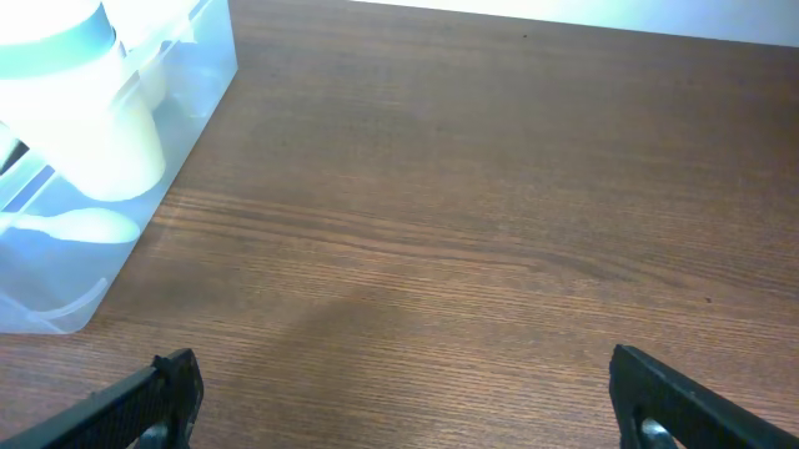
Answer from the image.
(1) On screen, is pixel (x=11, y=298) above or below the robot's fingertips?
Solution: Above
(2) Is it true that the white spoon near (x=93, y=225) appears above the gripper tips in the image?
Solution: Yes
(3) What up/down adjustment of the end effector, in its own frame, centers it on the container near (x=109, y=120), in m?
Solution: Up by 0.031 m
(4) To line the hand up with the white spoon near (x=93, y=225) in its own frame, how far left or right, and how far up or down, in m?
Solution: Left by 0.167 m, down by 0.021 m
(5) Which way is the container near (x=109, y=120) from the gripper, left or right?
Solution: Left
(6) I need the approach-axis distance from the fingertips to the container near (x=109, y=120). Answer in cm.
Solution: 15.0 cm
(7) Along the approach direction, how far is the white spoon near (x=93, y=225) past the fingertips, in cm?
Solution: 12.7 cm
